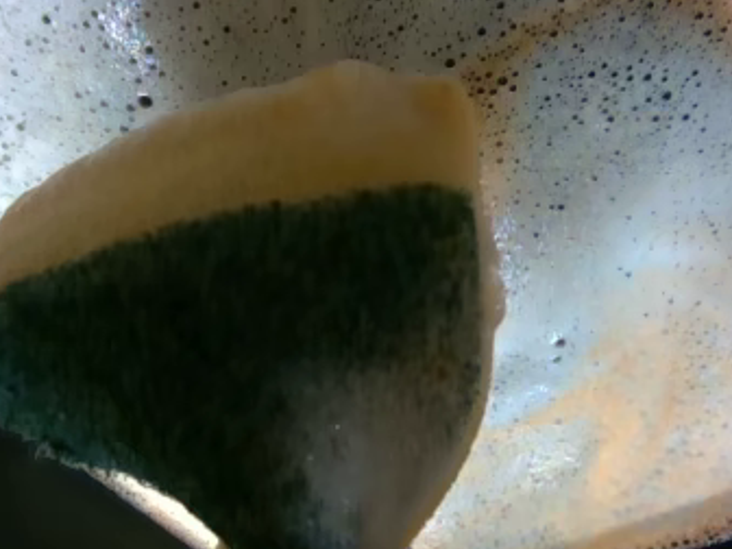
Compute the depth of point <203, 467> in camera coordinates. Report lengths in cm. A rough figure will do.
6 centimeters
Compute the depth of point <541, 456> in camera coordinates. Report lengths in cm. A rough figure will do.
18 centimeters
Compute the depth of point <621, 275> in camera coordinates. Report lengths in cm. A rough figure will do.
15 centimeters
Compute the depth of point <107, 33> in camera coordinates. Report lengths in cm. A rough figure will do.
11 centimeters
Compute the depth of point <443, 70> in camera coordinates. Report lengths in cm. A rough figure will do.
12 centimeters
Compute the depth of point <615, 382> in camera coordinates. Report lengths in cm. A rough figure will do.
17 centimeters
